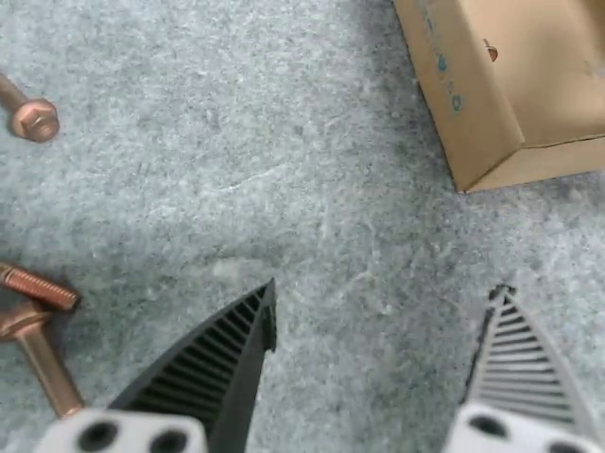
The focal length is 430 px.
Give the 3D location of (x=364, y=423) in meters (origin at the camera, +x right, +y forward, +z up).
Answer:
(0.026, 0.180, -0.084)

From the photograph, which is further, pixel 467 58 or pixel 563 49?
pixel 563 49

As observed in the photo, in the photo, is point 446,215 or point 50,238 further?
point 446,215

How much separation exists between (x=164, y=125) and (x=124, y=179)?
34 mm

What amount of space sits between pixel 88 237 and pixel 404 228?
0.479 feet

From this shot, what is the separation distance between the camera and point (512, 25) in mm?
258

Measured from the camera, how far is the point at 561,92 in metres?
0.247

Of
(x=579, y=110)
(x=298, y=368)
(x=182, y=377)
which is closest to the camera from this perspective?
(x=182, y=377)

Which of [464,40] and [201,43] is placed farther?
[201,43]

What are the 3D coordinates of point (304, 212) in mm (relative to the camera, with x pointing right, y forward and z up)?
(1, 206, 6)

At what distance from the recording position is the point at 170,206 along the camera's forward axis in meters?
0.199

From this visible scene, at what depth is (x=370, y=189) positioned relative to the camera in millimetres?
214

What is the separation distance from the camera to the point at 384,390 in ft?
0.607

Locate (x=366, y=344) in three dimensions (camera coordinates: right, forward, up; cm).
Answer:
(2.8, 19.0, -5.4)

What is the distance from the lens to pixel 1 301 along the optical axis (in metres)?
0.177

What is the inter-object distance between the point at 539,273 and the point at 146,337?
0.186 meters

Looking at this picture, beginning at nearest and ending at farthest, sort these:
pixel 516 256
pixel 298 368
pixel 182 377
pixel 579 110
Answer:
pixel 182 377, pixel 298 368, pixel 516 256, pixel 579 110

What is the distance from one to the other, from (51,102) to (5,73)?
0.029m

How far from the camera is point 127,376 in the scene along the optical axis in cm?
17.5

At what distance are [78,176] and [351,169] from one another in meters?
0.129

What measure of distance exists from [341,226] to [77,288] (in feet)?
0.392

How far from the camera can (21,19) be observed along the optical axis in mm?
220

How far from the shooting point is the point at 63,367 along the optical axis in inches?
6.62
